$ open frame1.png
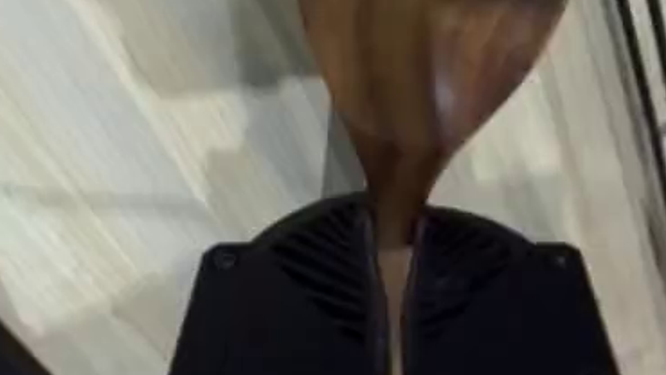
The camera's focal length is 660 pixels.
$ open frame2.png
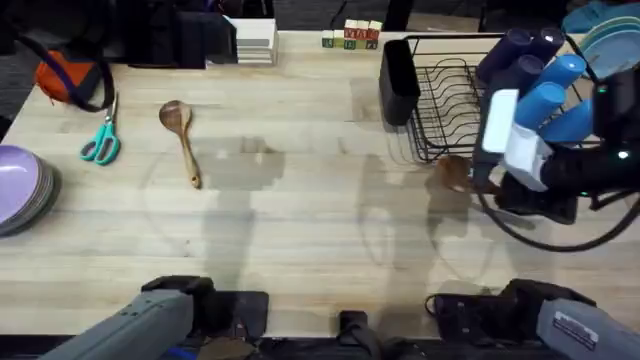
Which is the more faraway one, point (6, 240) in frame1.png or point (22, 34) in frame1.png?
Point (6, 240) in frame1.png.
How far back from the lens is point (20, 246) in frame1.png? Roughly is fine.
27 cm.
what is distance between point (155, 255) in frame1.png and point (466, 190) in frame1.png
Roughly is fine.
13 cm.
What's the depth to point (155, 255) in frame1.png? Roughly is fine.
28 cm.
